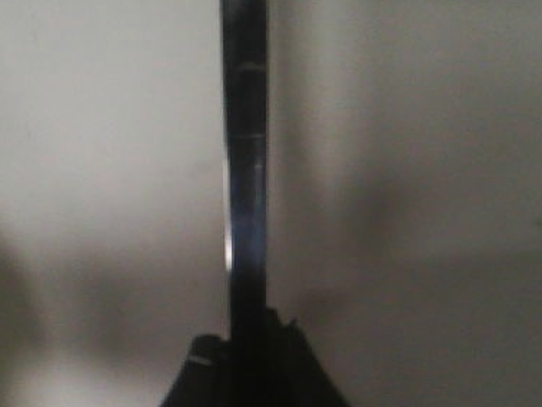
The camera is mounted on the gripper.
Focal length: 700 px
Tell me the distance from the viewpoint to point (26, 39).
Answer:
The z-distance from the camera to point (26, 39) is 12.7 centimeters.
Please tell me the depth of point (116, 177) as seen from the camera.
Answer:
Point (116, 177) is at a depth of 13.1 centimeters.
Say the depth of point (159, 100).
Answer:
Point (159, 100) sits 12.9 centimeters from the camera.
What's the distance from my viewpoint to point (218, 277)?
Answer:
Relative to the camera, point (218, 277) sits at a depth of 13.4 centimeters.
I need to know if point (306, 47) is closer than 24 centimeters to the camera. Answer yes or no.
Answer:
yes
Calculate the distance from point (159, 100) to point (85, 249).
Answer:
Straight-line distance, point (159, 100) to point (85, 249): 3.2 centimeters.
